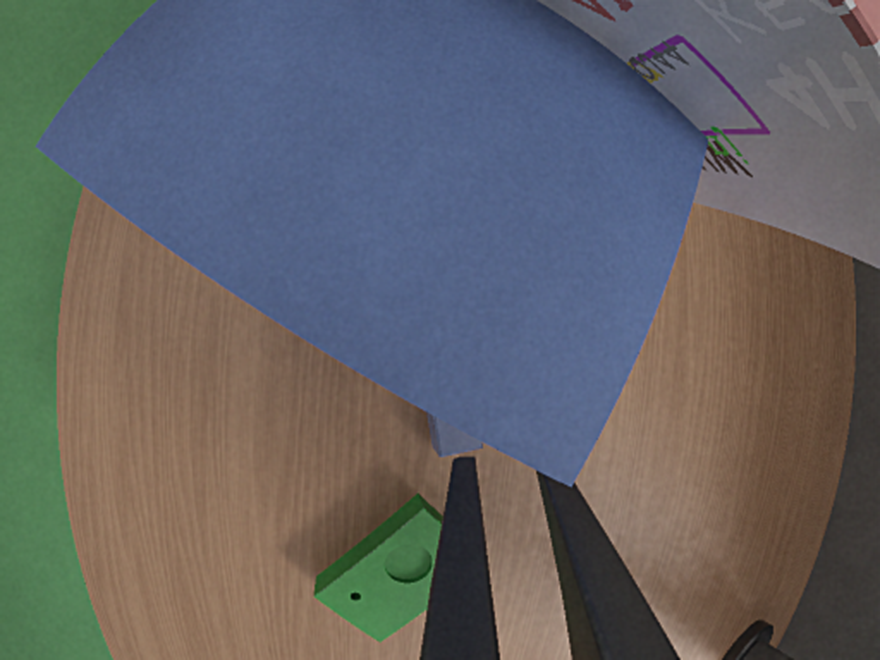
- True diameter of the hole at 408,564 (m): 0.023 meters
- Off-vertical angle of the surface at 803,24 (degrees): 31 degrees
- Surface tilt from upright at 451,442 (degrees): 89 degrees
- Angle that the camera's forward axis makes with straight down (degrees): 12 degrees
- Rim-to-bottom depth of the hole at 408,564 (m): 0.004 meters
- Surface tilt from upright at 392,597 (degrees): 90 degrees
